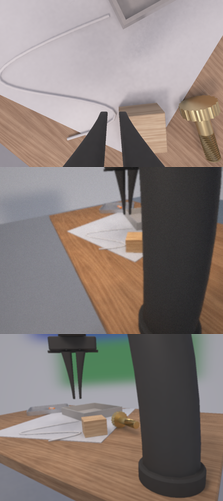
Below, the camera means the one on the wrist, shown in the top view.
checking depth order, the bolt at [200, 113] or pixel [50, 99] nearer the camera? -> The bolt at [200, 113] is closest.
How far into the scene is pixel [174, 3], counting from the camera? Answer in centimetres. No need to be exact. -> Estimated at 21 cm.
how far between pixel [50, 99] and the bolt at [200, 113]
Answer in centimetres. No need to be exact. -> Best guess: 21 cm.
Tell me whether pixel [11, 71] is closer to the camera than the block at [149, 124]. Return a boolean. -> false
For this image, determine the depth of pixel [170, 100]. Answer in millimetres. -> Depth: 235 mm.
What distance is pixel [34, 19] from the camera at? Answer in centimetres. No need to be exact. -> Depth: 22 cm.
